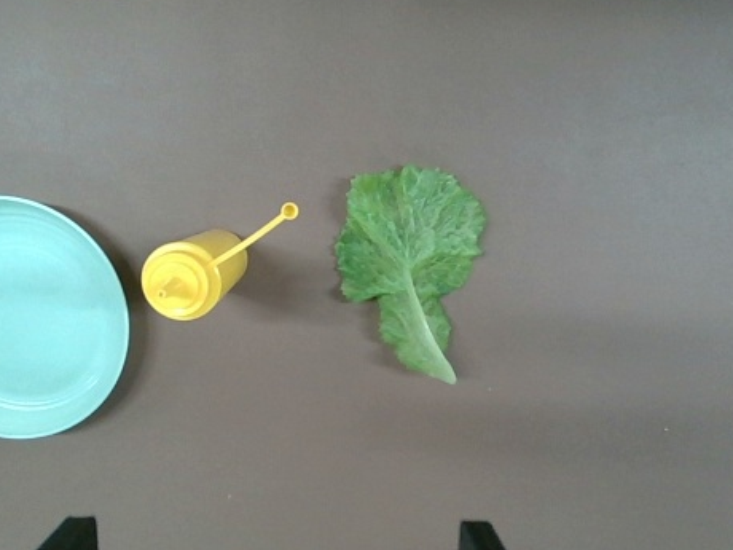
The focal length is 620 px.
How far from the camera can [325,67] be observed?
0.482 metres

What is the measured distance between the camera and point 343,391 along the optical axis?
51.3cm

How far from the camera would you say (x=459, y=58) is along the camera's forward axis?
486mm

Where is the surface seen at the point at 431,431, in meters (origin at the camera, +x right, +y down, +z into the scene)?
(0.054, 0.132, 0.519)

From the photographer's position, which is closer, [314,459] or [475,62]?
[475,62]

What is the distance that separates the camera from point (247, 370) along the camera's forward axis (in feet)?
1.664

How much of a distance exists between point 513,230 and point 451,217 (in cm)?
5.3

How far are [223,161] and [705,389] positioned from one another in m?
0.436

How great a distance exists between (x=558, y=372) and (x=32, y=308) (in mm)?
436

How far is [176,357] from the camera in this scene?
0.504 meters

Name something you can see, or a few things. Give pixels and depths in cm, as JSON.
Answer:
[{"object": "mint-green plate", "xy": [7, 316], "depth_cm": 48.6}, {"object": "green lettuce leaf", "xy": [408, 252], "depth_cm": 48.2}, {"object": "yellow squeeze bottle", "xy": [188, 276], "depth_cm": 34.7}]

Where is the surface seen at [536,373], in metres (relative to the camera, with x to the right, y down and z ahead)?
(0.140, 0.082, 0.517)

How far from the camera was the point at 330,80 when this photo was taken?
48.3cm

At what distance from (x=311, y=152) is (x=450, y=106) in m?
0.113

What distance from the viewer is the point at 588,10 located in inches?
19.13

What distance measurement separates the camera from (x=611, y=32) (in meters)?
0.488

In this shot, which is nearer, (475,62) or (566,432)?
(475,62)
